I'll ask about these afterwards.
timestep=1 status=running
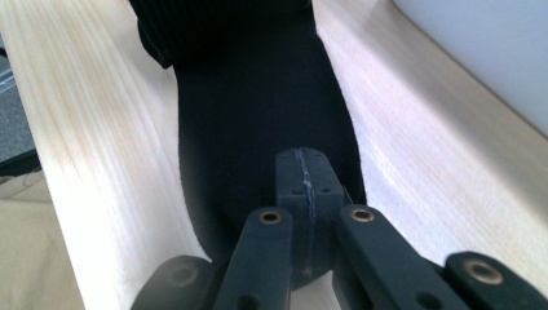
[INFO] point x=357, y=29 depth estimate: 0.162 m
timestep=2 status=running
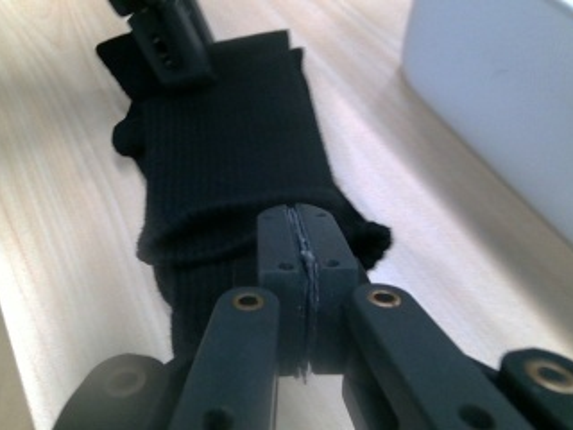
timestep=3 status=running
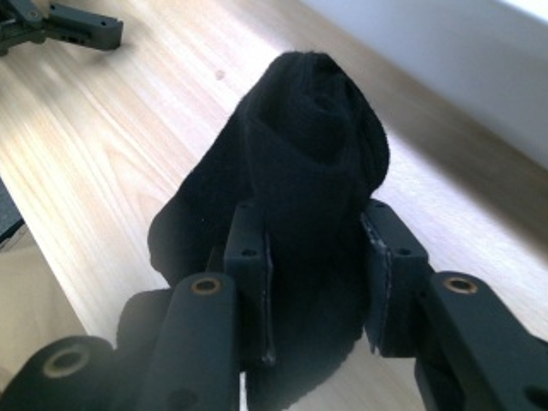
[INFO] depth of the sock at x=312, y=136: 0.082 m
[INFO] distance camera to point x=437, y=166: 0.162 m
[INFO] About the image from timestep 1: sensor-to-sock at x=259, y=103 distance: 0.139 m
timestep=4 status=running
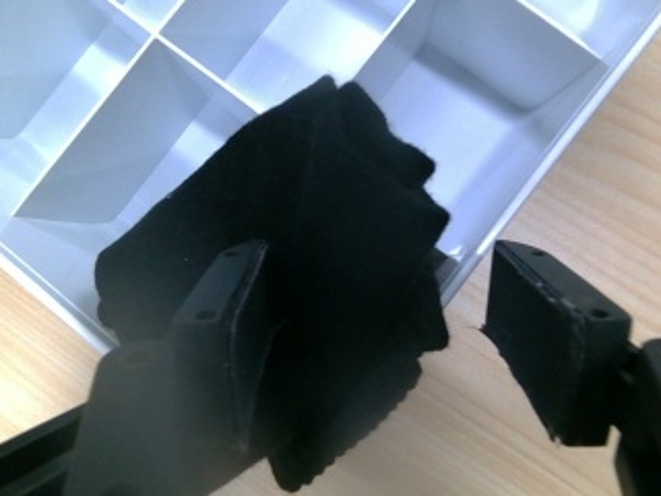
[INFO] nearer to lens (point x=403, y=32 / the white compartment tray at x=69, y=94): Point x=403, y=32
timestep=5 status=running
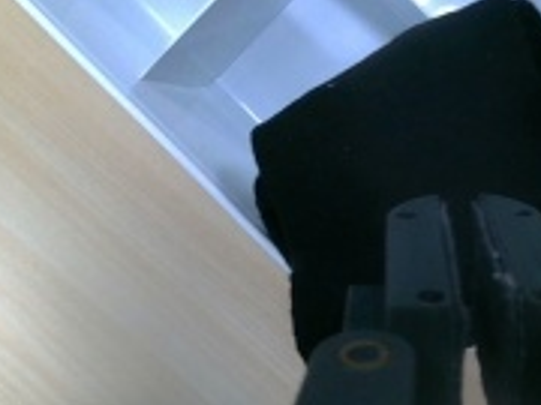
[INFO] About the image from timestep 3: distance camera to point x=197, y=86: 0.219 m
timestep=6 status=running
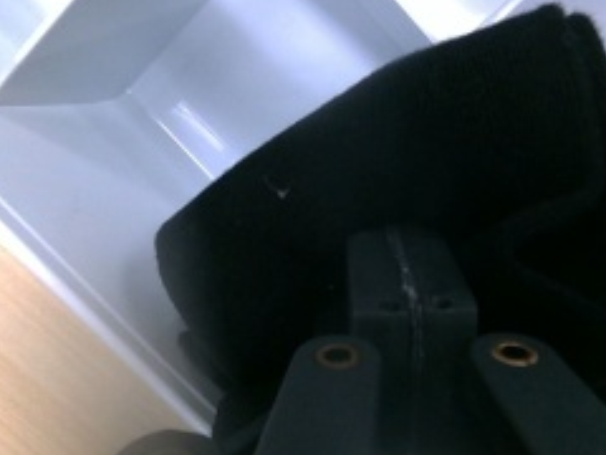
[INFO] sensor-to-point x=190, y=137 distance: 0.171 m
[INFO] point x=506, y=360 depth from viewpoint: 0.068 m
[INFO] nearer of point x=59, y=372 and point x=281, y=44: Point x=281, y=44
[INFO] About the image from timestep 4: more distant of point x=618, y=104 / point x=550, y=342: Point x=618, y=104
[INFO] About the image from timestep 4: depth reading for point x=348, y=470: 0.190 m
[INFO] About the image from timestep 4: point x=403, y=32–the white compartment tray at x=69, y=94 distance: 0.154 m
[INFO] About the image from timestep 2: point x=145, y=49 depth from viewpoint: 0.152 m
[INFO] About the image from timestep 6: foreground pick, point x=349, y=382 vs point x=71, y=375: Point x=349, y=382
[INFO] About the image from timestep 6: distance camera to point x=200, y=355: 0.096 m
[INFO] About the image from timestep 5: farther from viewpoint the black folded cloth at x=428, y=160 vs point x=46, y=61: Point x=46, y=61
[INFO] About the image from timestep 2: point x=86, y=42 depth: 0.223 m
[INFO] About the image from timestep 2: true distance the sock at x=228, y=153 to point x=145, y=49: 0.053 m
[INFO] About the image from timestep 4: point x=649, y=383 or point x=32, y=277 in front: Point x=649, y=383
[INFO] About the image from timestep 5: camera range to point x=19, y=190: 0.289 m
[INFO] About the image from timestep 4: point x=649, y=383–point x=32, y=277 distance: 0.142 m
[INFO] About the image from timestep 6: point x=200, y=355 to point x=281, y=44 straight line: 0.100 m
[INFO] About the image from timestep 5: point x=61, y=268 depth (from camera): 0.287 m
